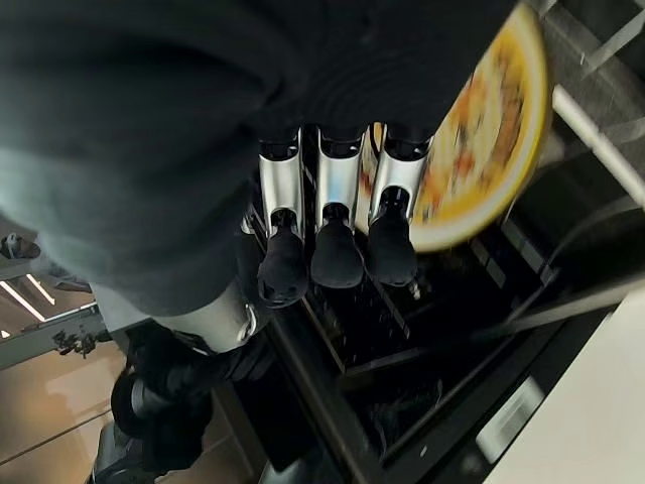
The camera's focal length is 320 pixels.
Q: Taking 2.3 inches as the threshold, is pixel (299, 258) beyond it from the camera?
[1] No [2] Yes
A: [2] Yes
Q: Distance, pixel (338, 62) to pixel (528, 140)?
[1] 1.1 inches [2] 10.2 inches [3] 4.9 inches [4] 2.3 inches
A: [2] 10.2 inches
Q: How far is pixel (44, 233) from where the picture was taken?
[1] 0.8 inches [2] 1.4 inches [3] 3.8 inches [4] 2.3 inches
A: [4] 2.3 inches
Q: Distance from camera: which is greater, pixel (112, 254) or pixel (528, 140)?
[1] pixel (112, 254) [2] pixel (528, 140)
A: [2] pixel (528, 140)
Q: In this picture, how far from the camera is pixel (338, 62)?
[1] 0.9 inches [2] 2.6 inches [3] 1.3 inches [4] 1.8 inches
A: [2] 2.6 inches
